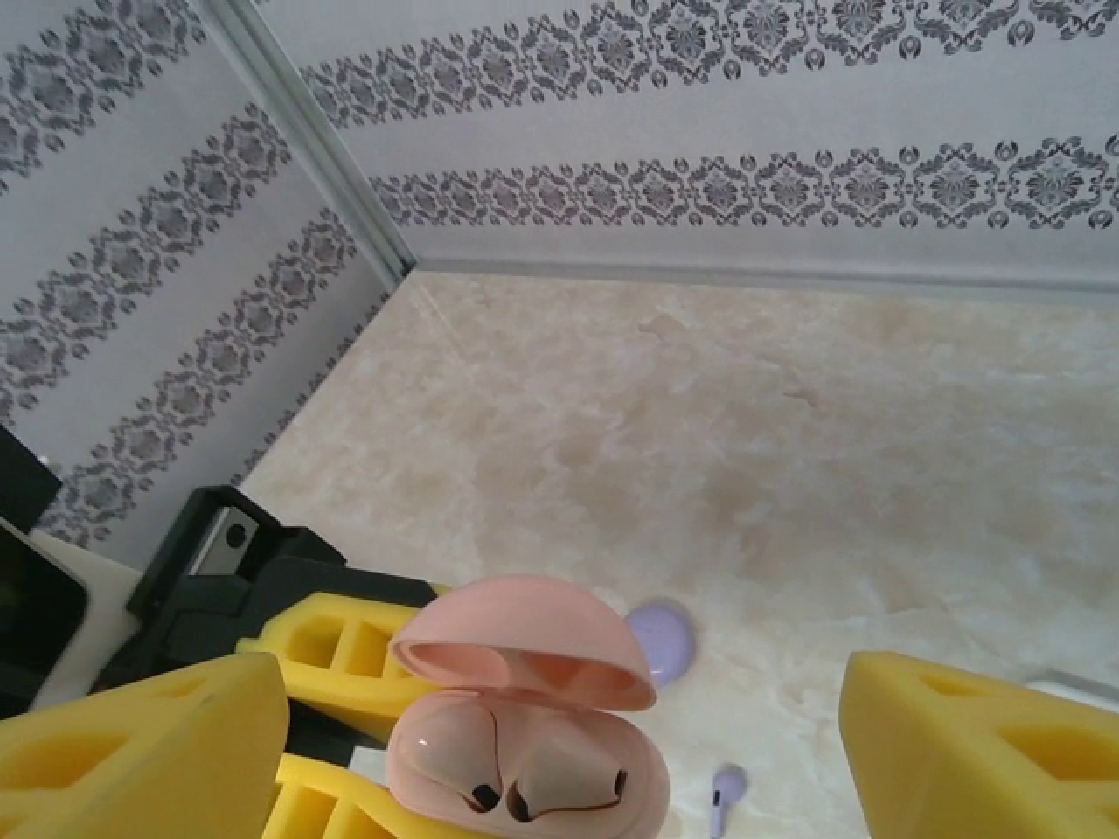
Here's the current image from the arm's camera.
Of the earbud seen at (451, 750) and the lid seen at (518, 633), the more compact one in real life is the earbud.
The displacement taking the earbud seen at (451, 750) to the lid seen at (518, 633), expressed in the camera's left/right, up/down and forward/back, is 11 millimetres right, 20 millimetres up and 3 millimetres back.
